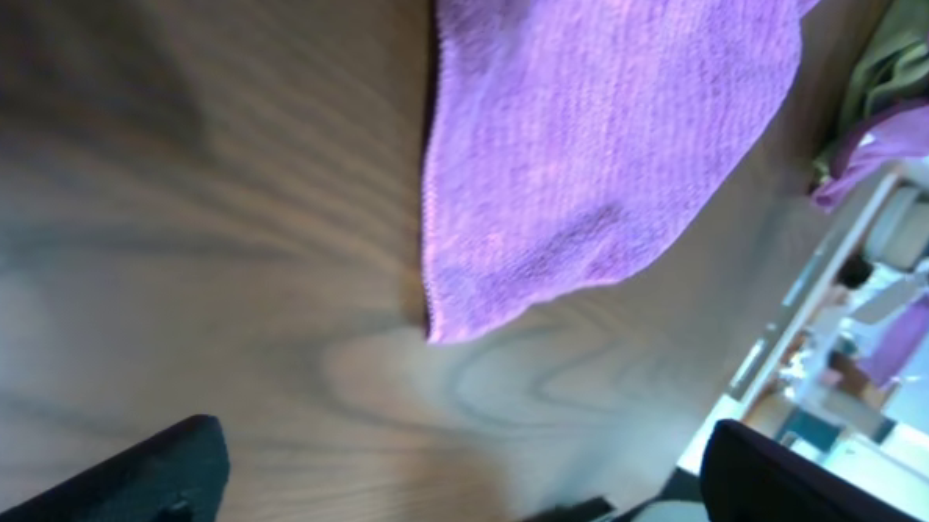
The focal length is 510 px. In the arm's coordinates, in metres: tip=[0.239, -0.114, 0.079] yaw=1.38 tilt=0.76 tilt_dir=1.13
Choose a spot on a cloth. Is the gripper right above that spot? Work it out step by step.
Cloth: at (616, 80)
Spot straight below the gripper: (243, 240)
Offset right in the image ~ 0.177 m
Offset up in the image ~ 0.015 m
Image right, in the arm's axes = (cos(yaw), sin(yaw)) = (cos(1.38), sin(1.38)) = (0.190, 0.982)
Image up, in the arm's axes = (-sin(yaw), cos(yaw)) = (-0.982, 0.190)
Move = offset right * image right + offset up * image up = 0.177 * (0.190, 0.982) + 0.015 * (-0.982, 0.190) = (0.019, 0.177) m
Goal = tip + move = (0.239, -0.114) + (0.019, 0.177) = (0.258, 0.063) m
Length of the move = sqrt(0.019**2 + 0.177**2) = 0.178 m
Lined up (within 0.02 m)? 0.178 >= 0.02, so no
